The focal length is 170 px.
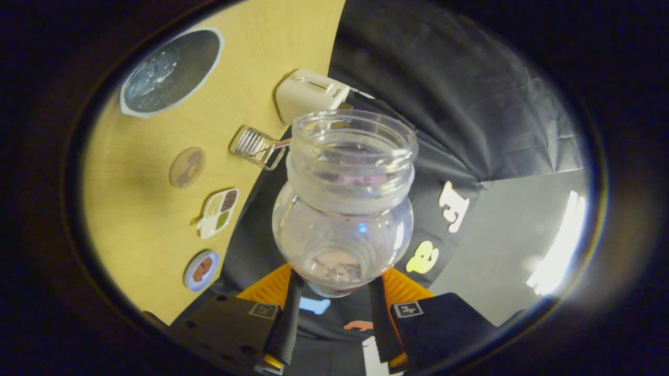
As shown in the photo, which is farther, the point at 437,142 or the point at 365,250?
the point at 437,142

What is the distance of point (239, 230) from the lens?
2.165ft

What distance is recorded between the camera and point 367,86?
2.370ft

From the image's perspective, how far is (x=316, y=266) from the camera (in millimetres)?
74

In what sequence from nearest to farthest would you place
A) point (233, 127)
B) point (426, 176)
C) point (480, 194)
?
point (233, 127), point (426, 176), point (480, 194)

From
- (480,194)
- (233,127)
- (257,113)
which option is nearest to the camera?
(233,127)

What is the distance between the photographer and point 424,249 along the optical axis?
0.893m

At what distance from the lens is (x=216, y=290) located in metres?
0.579

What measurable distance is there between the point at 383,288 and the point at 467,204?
50.20 inches

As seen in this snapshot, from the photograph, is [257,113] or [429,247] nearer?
[257,113]

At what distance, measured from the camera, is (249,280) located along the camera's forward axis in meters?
0.647

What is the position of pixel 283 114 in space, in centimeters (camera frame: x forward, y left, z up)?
(43.9, 16.5, 27.2)

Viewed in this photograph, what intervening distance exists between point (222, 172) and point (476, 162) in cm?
134.2

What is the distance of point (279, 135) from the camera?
567mm

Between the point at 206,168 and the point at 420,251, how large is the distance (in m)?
1.077

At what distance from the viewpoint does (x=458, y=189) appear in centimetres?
96.4

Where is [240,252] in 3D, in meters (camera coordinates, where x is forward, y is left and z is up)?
(0.650, 0.451, -0.305)

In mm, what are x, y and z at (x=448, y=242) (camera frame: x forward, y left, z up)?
(945, -735, -368)

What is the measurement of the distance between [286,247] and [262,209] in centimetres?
69.0

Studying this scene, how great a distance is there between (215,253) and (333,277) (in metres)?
0.547

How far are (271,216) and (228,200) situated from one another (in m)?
0.307

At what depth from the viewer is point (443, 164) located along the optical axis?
3.052 feet

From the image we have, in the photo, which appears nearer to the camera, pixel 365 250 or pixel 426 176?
pixel 365 250
